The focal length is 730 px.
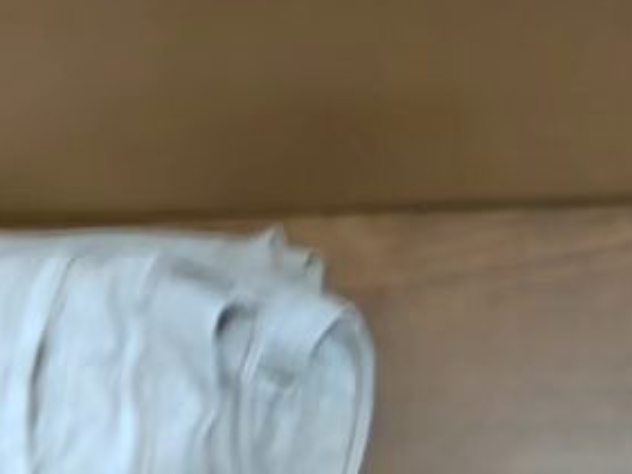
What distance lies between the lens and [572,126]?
0.363 m

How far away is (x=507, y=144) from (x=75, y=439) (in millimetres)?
256

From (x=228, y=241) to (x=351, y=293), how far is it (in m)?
0.075

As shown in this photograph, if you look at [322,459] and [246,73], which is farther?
[322,459]

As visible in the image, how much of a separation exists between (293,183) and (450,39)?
13.2 cm

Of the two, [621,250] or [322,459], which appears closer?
[322,459]

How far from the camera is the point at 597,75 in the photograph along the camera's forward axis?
12.99 inches

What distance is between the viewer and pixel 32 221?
455mm

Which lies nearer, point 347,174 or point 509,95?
point 509,95

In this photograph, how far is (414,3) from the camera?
0.292 meters

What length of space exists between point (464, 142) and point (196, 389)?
7.07 inches

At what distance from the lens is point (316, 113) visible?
355 mm

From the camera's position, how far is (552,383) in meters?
0.379

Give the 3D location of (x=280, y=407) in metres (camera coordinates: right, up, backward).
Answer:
(-0.018, -0.084, -0.354)

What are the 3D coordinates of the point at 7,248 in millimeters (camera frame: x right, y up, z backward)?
(-156, -6, -364)

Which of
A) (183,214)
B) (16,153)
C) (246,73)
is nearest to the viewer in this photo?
(246,73)

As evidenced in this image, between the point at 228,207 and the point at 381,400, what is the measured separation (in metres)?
0.145

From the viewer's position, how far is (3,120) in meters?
0.360

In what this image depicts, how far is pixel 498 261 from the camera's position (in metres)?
0.413

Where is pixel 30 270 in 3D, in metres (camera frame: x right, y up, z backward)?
(-0.140, -0.017, -0.352)

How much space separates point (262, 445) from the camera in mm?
349

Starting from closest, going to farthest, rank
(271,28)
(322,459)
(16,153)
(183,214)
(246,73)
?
(271,28)
(246,73)
(322,459)
(16,153)
(183,214)

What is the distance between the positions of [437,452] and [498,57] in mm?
192
